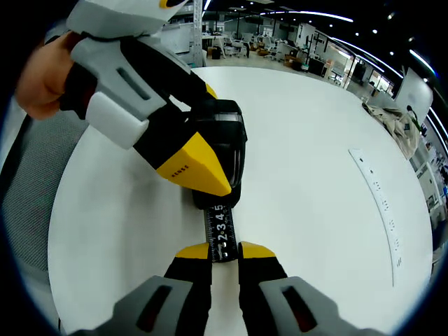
(1) Can you tell whether the tape measure at column 220, row 230 is broader than 48 mm?
Solution: nope
